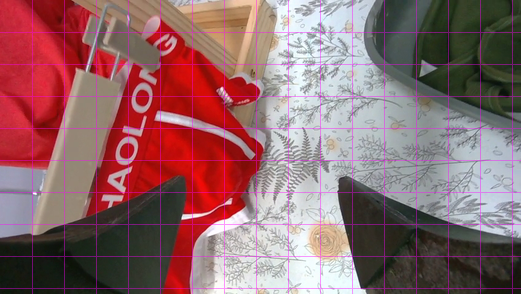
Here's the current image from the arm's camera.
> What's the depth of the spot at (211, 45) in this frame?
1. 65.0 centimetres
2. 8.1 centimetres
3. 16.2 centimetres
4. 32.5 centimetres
4
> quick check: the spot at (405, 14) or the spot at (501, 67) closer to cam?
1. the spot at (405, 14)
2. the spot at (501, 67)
2
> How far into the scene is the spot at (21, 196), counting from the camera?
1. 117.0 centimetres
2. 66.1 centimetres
2
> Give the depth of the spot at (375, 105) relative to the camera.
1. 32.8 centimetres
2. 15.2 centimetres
1
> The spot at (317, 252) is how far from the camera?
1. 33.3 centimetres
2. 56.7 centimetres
1
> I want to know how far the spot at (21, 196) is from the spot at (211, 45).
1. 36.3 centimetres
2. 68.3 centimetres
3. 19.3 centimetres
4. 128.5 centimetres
2
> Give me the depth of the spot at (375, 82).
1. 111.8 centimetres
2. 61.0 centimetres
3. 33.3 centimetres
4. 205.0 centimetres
3
